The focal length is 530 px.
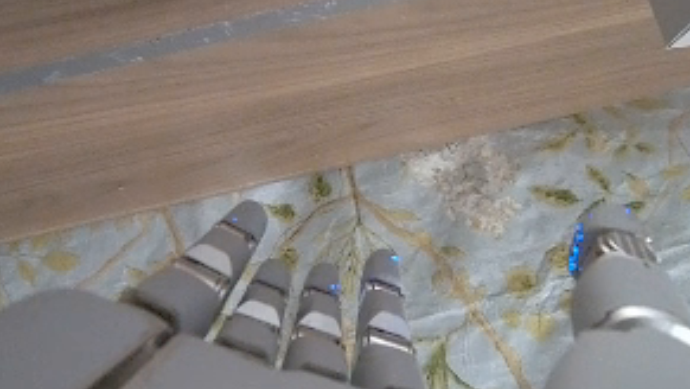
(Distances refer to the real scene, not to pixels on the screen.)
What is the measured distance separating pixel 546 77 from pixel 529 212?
0.411 ft

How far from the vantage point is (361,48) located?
39.2cm

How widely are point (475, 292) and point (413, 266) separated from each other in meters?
0.067

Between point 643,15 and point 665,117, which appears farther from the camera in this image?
point 665,117

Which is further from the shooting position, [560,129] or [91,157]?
[560,129]

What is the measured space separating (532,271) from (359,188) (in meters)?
0.198

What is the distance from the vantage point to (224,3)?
1.052ft

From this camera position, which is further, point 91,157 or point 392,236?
point 392,236

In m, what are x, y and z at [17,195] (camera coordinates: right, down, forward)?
(-0.291, 0.003, 0.486)

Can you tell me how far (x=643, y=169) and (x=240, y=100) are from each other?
16.09 inches

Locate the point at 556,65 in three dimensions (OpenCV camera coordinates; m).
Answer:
(0.191, -0.105, 0.478)

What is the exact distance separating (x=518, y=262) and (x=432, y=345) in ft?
0.380

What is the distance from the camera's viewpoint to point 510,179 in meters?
0.554

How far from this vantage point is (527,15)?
39.6cm

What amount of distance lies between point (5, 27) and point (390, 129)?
0.319 metres

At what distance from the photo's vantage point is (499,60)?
1.473 ft

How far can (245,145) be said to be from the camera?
1.611ft

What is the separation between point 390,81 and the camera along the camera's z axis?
1.458 feet

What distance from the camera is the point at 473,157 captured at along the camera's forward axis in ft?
1.876

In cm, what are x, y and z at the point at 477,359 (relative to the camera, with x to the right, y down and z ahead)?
(13.0, 14.9, 49.5)

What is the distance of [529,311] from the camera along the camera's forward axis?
501 millimetres
